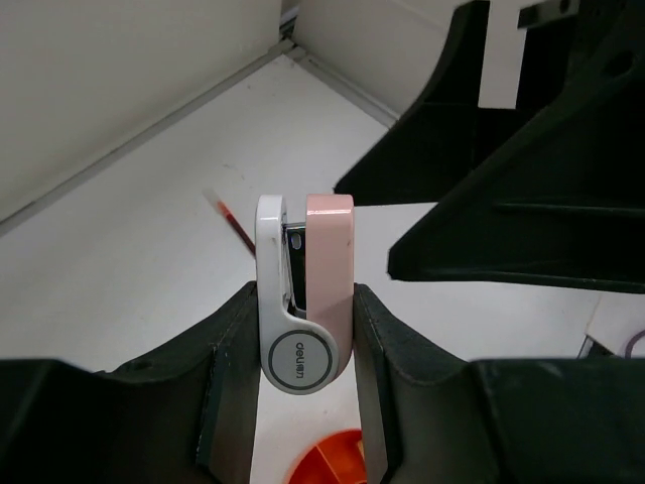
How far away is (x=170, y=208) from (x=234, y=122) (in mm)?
190

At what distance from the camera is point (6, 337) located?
45.1cm

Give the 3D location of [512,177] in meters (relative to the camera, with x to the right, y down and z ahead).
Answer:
(0.054, -0.020, 0.114)

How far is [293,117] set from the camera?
2.232ft

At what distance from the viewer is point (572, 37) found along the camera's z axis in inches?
6.48

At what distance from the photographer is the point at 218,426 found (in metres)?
0.076

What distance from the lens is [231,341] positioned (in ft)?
0.293

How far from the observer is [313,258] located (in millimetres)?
121

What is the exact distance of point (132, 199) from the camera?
0.557m

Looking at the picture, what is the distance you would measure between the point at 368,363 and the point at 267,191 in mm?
533

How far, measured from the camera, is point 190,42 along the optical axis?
0.593m

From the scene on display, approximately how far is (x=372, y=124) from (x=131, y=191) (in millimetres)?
414

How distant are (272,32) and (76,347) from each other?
617mm

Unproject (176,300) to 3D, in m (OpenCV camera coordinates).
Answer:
(-0.190, 0.068, 0.504)

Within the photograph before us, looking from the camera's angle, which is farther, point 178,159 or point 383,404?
point 178,159

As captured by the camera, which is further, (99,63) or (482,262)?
(99,63)

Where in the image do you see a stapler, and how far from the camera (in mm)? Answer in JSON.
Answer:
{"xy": [305, 287], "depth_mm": 123}

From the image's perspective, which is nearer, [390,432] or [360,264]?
[390,432]
